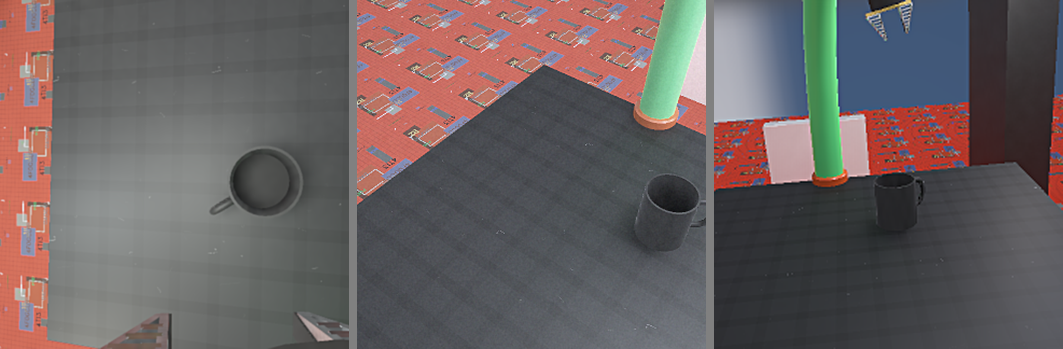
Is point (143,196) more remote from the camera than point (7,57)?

No.

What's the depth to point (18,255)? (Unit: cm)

154.5 centimetres.

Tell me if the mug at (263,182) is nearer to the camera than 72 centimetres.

Yes.

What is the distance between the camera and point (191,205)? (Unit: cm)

46.3 centimetres.

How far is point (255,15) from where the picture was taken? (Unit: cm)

44.4 centimetres.

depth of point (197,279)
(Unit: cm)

46.0 centimetres.

